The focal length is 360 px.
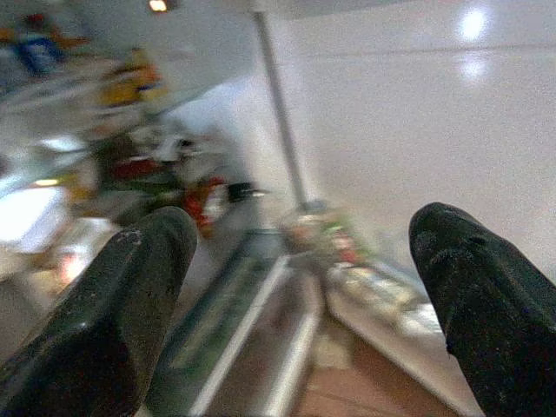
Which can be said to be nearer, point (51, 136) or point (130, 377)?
point (130, 377)

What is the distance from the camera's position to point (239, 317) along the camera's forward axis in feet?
2.346

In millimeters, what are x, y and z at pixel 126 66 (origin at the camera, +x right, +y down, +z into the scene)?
(-327, -299, 738)

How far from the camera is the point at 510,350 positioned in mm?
62

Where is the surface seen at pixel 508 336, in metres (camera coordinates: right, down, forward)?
(0.041, 0.023, 0.062)

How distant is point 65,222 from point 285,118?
438 millimetres

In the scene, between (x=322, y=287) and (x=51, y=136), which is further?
(x=322, y=287)

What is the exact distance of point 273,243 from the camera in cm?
88.7

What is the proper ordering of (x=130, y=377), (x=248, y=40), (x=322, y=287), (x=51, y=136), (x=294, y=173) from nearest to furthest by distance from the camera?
(x=130, y=377)
(x=51, y=136)
(x=248, y=40)
(x=294, y=173)
(x=322, y=287)

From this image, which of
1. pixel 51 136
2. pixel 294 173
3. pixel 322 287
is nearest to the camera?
pixel 51 136

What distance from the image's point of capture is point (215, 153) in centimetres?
81.7

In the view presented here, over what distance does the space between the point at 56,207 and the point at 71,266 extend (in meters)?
0.093

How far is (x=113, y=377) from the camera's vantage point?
6.1 cm

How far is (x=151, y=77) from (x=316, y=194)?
45.1 cm

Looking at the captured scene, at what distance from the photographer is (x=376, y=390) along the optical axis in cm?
88.9

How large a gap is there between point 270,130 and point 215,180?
175 mm

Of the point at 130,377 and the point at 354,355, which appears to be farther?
the point at 354,355

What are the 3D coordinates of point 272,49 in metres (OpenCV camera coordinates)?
(-0.015, -0.287, 0.638)

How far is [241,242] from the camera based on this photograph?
35.40 inches

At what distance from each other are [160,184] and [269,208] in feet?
0.871

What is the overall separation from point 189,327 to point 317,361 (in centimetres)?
44.1

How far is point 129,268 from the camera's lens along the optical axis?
66 millimetres

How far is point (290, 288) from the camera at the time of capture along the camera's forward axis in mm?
846
